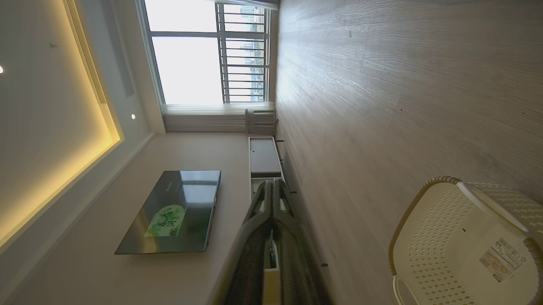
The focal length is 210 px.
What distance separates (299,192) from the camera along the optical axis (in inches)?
85.05

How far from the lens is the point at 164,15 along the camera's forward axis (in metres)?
3.63

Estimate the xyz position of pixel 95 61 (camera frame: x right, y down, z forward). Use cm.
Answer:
(-239.1, -124.2, 278.5)

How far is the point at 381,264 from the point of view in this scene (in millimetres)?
808

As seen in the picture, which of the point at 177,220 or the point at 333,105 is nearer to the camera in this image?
the point at 333,105

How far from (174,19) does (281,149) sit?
9.894 ft

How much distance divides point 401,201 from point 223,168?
266.1 cm

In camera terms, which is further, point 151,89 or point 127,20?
point 151,89

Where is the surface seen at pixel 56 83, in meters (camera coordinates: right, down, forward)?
(-2.525, -0.815, 2.376)

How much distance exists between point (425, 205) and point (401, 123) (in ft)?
1.14

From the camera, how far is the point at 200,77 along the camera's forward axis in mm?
4088

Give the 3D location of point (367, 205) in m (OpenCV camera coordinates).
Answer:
(0.415, 0.230, 0.896)

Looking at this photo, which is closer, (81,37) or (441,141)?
(441,141)

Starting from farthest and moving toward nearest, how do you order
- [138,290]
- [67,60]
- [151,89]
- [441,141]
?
[151,89] > [67,60] > [138,290] > [441,141]

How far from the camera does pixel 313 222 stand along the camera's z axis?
5.675 ft

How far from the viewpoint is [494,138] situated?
402 millimetres

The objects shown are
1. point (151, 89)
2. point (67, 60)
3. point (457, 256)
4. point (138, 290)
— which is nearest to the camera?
point (457, 256)

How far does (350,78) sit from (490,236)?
2.622 ft

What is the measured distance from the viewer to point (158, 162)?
3296 mm

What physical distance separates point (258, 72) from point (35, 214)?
3.52 m

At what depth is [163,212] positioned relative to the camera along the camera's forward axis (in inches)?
88.30

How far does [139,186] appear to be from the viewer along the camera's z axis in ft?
9.21

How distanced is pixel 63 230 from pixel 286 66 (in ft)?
10.26
